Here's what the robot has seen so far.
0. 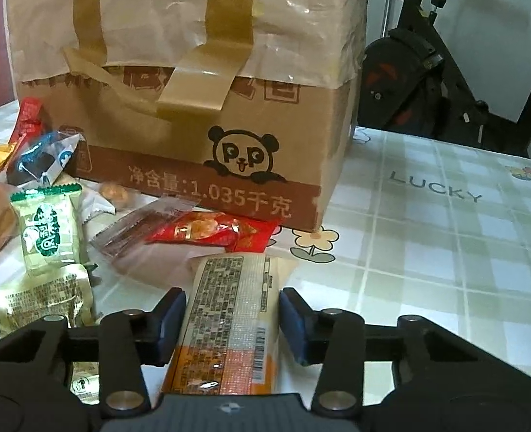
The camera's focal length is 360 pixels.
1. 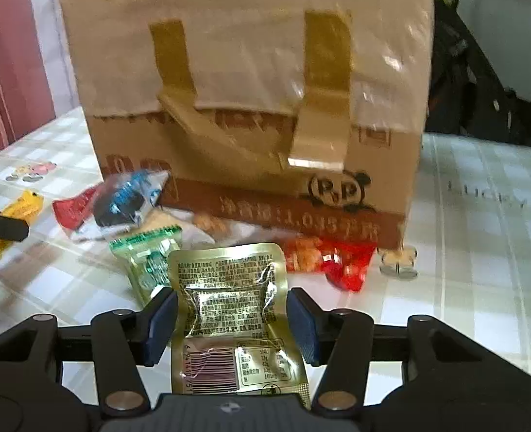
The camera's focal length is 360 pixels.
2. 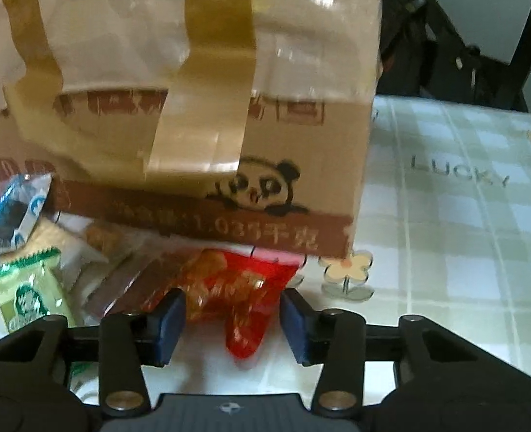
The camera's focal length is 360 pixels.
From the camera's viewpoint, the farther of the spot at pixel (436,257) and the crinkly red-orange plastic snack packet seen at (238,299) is the spot at pixel (436,257).
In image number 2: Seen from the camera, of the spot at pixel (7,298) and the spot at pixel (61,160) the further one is the spot at pixel (61,160).
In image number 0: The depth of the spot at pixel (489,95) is 1116 mm.
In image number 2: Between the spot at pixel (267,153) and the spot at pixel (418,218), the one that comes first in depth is the spot at pixel (267,153).
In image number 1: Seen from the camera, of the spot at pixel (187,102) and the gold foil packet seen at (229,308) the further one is the spot at pixel (187,102).
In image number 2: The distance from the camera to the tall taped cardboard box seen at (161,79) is 148 mm.
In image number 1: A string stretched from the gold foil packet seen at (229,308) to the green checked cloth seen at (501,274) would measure 217 mm.
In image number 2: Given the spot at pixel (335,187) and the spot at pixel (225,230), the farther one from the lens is the spot at pixel (225,230).
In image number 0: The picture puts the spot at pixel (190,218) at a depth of 222 mm.
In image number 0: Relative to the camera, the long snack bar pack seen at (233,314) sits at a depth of 129 mm.
